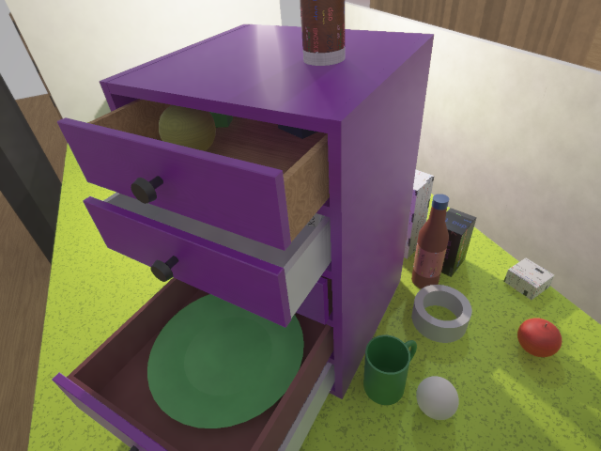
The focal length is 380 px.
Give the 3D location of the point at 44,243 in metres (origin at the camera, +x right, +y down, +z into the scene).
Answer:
(-1.210, 0.087, 1.803)

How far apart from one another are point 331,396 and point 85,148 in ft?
1.823

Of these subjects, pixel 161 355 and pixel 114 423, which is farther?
pixel 161 355

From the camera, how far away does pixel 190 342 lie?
0.649 meters

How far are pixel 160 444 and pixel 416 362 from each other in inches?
18.49

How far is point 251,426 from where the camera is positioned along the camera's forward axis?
0.539 metres

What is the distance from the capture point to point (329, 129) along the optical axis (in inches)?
14.14

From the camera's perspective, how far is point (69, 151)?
1.535 m

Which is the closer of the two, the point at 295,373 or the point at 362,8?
the point at 295,373

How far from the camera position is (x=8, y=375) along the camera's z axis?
1.533 metres

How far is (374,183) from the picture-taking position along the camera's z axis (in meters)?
0.492

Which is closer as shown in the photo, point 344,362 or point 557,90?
point 344,362

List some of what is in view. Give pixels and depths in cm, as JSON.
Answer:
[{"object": "bottle", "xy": [431, 245], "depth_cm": 77.4}, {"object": "box", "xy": [457, 240], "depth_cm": 81.2}, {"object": "mug", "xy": [389, 361], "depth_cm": 69.9}]

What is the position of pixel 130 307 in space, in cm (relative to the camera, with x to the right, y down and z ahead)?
(-39.1, 18.9, 87.9)

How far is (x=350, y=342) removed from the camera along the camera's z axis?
61.6 centimetres

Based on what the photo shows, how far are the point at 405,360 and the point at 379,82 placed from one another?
0.462 metres

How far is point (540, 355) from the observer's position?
69.0 cm

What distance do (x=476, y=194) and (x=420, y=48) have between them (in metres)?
0.855
